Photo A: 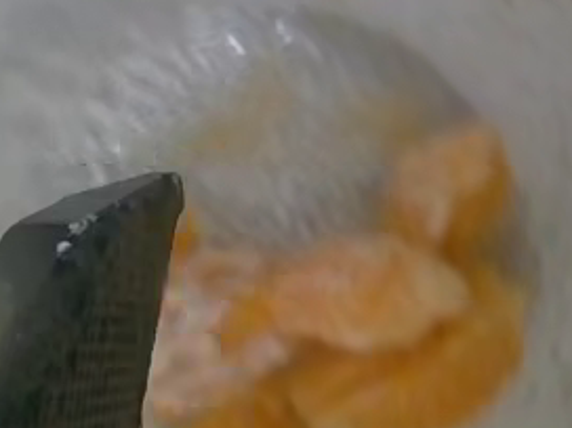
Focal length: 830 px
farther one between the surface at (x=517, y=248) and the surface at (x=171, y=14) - the surface at (x=171, y=14)
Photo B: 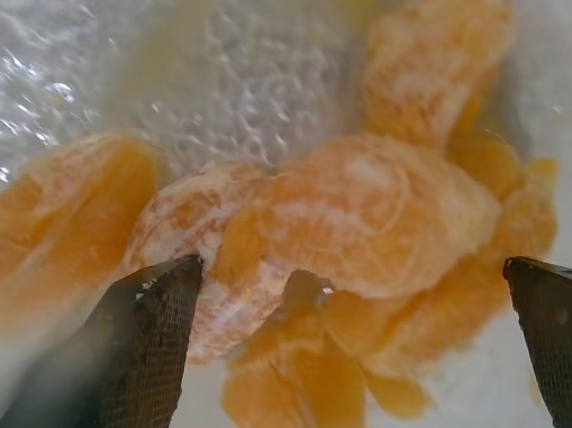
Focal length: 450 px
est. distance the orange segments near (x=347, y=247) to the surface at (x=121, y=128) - 7.2 cm
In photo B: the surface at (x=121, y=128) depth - 11.7 cm
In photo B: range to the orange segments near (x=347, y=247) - 7.9 cm
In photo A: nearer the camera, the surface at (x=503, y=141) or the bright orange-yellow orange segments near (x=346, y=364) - the bright orange-yellow orange segments near (x=346, y=364)
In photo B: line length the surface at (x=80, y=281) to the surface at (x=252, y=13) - 7.7 cm
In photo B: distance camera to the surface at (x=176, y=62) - 11.2 cm
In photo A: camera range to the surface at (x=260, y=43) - 24.9 cm
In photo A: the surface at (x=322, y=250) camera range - 21.6 cm
